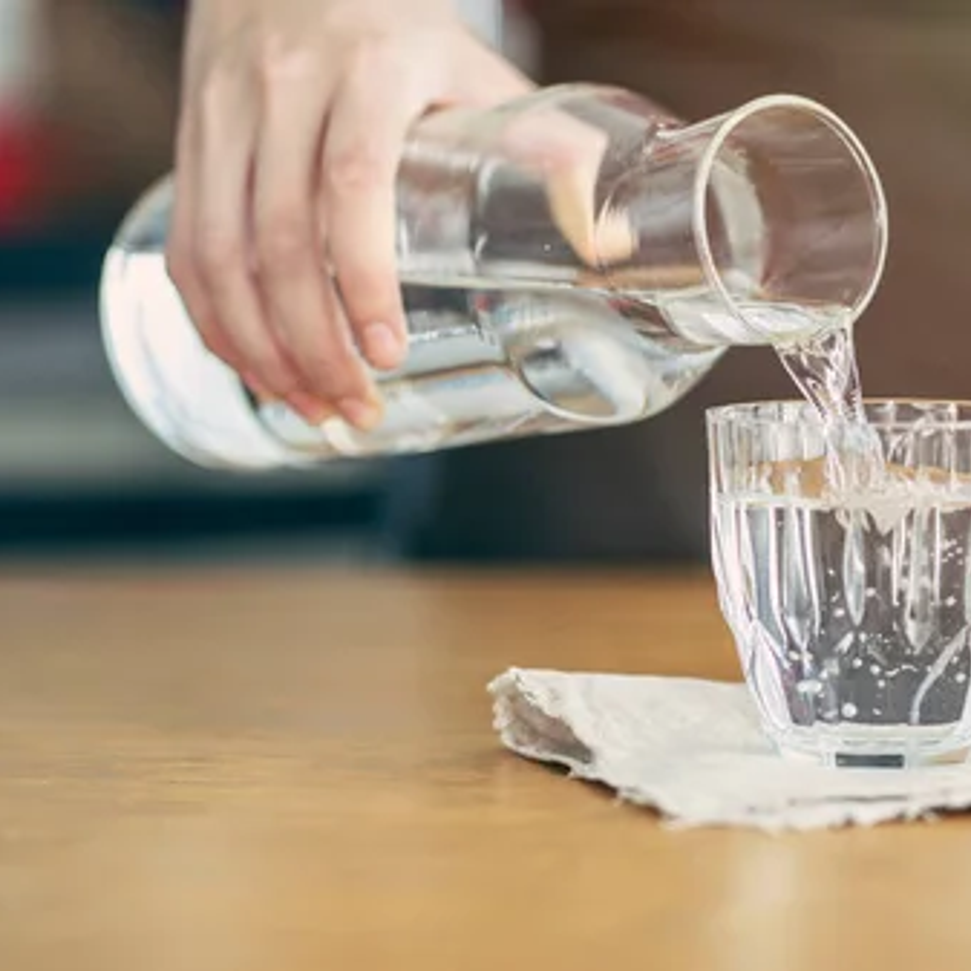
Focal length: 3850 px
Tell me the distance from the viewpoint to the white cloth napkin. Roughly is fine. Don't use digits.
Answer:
Ninety-three centimetres
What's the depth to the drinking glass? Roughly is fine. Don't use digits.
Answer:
Ninety-seven centimetres
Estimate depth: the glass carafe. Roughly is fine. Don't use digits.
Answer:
One hundred three centimetres
